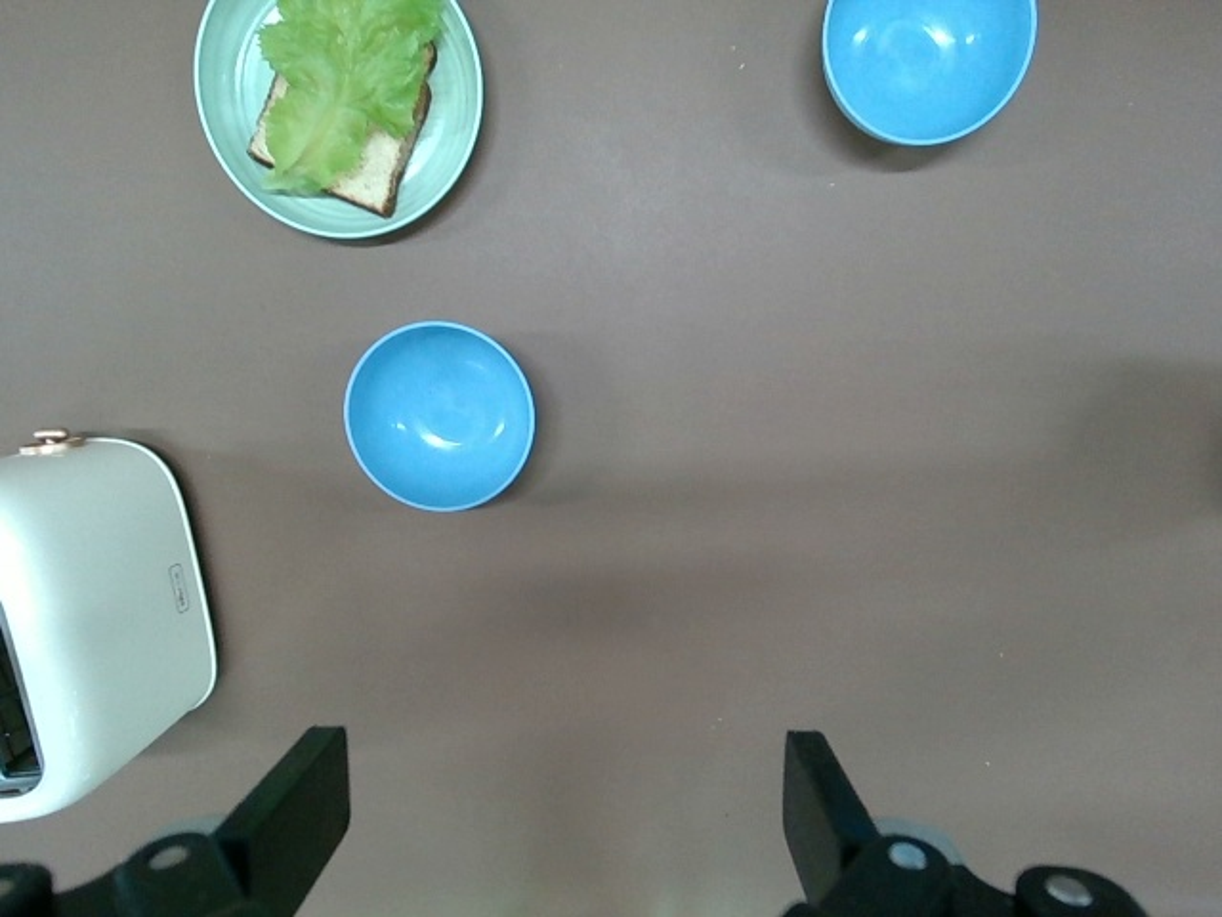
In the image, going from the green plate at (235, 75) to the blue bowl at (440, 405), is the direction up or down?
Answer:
Down.
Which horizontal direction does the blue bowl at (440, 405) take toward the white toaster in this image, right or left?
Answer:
Left.
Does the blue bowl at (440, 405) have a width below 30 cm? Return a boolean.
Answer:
True
